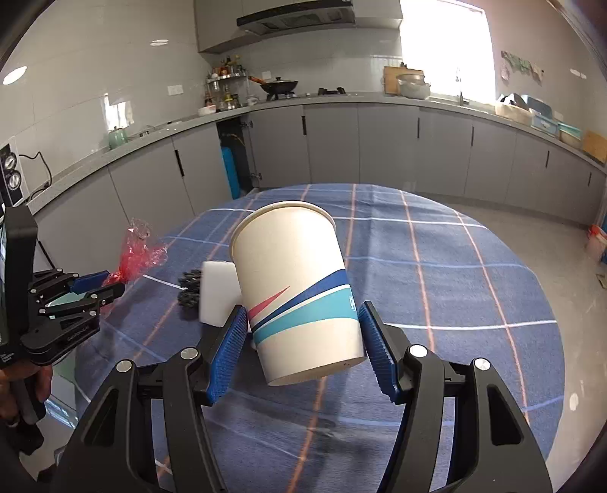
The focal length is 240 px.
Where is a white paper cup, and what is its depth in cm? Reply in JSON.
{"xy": [285, 254], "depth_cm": 11.0}
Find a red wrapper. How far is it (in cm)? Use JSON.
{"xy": [133, 264], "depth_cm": 20.3}
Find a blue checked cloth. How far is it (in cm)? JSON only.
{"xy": [412, 254], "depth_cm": 27.1}
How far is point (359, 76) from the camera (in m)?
1.625
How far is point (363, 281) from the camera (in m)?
0.248
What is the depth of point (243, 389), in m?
0.162
